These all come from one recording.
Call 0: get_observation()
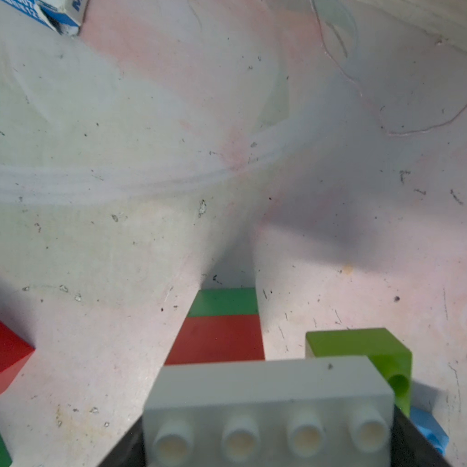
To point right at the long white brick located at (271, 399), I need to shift 1 mm to the right and 26 mm up.
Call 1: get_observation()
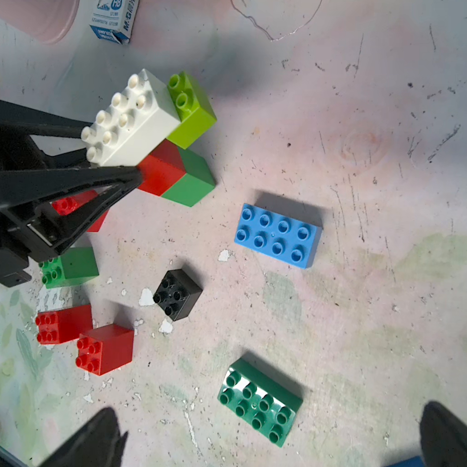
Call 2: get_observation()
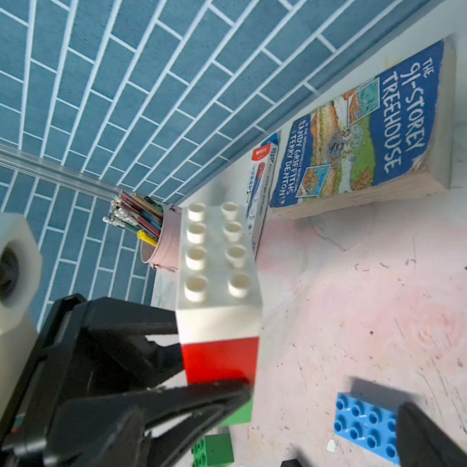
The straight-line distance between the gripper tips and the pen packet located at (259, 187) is 408 mm.
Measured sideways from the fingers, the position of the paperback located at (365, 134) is 103 mm to the right.
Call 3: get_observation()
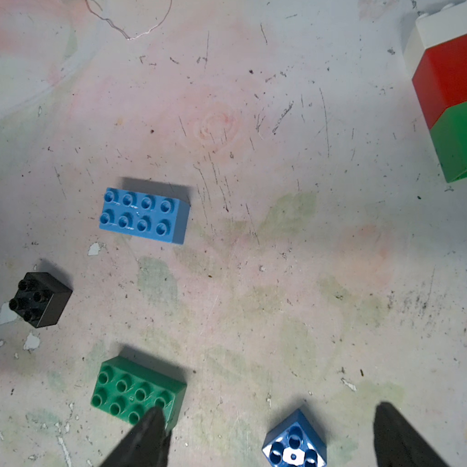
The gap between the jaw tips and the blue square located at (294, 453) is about 136 mm.
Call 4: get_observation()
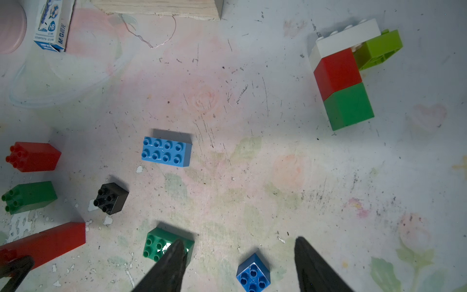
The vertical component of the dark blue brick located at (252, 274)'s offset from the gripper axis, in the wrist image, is 134 mm down.
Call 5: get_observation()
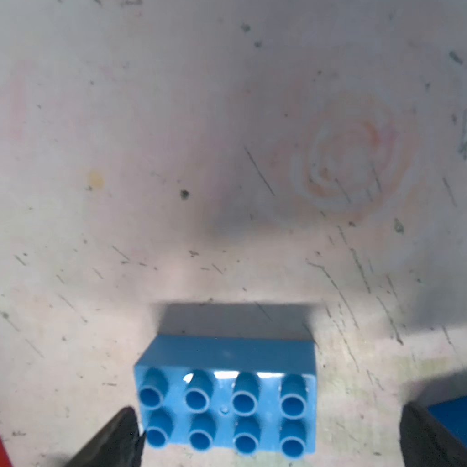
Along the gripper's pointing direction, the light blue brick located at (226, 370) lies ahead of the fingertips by 12 mm.
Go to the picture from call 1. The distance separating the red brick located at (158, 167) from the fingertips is 179 mm.
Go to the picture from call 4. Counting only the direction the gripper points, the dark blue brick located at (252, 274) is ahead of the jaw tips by 59 mm.
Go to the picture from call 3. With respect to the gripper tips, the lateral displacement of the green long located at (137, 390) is 92 mm to the left.
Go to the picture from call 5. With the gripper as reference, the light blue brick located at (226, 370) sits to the left.
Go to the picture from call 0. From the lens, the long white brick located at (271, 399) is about 71 mm away.
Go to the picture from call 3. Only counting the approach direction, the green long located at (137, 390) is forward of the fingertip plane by 92 mm.
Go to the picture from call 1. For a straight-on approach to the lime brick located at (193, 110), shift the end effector 45 mm to the left and 70 mm up.
